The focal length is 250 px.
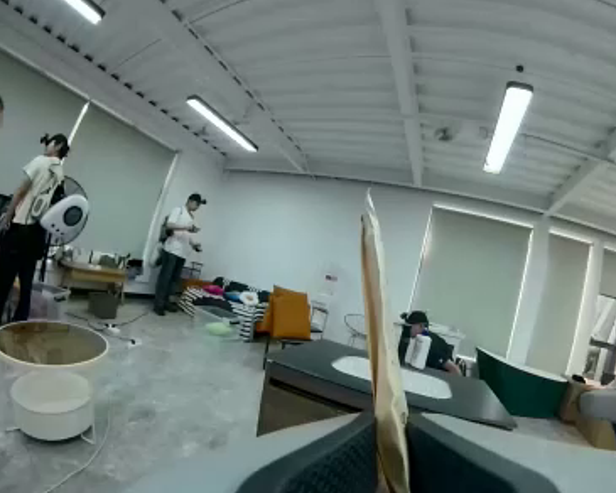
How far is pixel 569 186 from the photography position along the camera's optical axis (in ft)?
6.675

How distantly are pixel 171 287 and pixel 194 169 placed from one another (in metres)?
2.188

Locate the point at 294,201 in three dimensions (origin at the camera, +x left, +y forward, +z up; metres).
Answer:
(0.244, 4.631, 0.779)

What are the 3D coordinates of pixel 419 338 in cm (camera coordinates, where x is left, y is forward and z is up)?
(-47.1, 98.1, -39.9)

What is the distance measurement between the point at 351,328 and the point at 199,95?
384.0 cm

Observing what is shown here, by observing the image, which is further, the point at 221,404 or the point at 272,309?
the point at 272,309

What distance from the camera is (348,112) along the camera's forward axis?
2889mm

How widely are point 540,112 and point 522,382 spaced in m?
2.872

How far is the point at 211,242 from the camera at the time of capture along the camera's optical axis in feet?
17.205

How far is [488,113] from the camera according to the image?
77.29 inches

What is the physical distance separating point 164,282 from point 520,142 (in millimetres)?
5017

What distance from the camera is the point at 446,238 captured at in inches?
136.59

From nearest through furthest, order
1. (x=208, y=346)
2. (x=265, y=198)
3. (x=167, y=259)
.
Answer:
(x=208, y=346) → (x=167, y=259) → (x=265, y=198)

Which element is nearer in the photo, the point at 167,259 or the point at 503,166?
the point at 503,166

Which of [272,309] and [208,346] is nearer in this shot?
[272,309]

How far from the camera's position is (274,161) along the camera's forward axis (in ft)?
15.989

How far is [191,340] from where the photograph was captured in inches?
121.44

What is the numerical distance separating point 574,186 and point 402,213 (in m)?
2.440

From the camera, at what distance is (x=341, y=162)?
421.0 cm

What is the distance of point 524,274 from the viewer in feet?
9.322

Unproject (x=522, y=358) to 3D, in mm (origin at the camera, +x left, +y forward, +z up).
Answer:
(-2979, 2514, -1562)

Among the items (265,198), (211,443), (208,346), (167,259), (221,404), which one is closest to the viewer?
(211,443)

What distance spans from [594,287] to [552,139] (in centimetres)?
253.5
